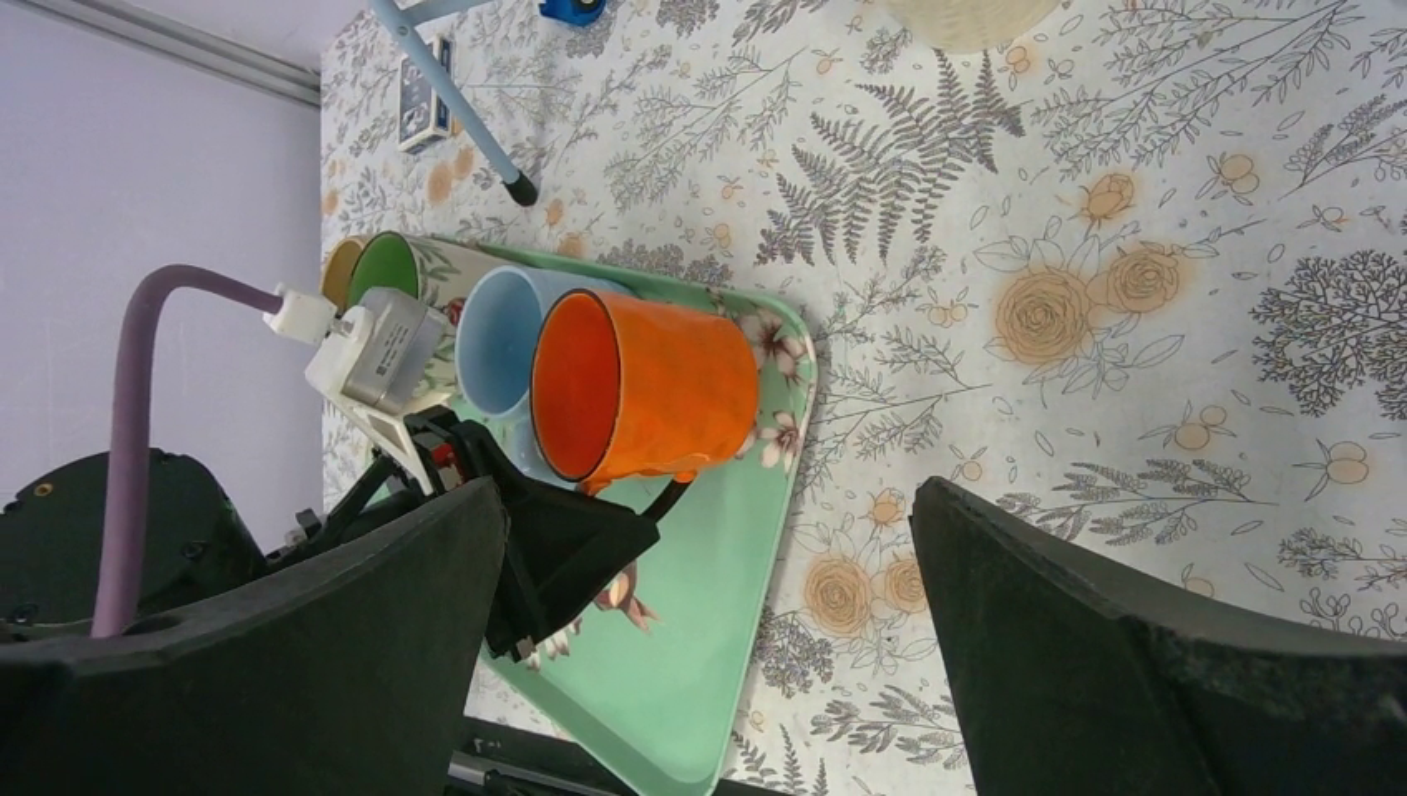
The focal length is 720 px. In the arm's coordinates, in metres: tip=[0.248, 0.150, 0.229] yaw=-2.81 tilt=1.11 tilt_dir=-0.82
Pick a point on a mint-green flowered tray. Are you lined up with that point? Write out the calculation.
Mint-green flowered tray: pixel (729, 662)
Spot straight below the gripper: (1027, 478)
Offset right in the picture ≈ -0.167 m
Offset up in the picture ≈ -0.107 m
Picture right, in the arm's axes = (cos(yaw), sin(yaw)) = (cos(-2.81), sin(-2.81)) = (-0.946, -0.326)
Picture up, in the arm's axes = (-sin(yaw), cos(yaw)) = (0.326, -0.946)
Move = offset right * picture right + offset up * picture up = -0.167 * (-0.946, -0.326) + (-0.107) * (0.326, -0.946) = (0.123, 0.156) m
New position = tip + move = (0.248, 0.150) + (0.123, 0.156) = (0.371, 0.306) m
Length of the move = sqrt(0.123^2 + 0.156^2) = 0.199 m
Lined up (within 0.02 m)? 0.199 >= 0.02, so no
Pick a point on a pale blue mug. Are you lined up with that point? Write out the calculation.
Pale blue mug: pixel (498, 340)
Spot straight below the gripper: (1027, 478)
Offset right in the picture ≈ -0.296 m
Offset up in the picture ≈ 0.086 m
Picture right, in the arm's axes = (cos(yaw), sin(yaw)) = (cos(-2.81), sin(-2.81)) = (-0.946, -0.326)
Picture up, in the arm's axes = (-sin(yaw), cos(yaw)) = (0.326, -0.946)
Move = offset right * picture right + offset up * picture up = -0.296 * (-0.946, -0.326) + 0.086 * (0.326, -0.946) = (0.308, 0.015) m
New position = tip + move = (0.248, 0.150) + (0.308, 0.015) = (0.556, 0.165) m
Length of the move = sqrt(0.308^2 + 0.015^2) = 0.308 m
Lined up (within 0.02 m)? 0.308 >= 0.02, so no
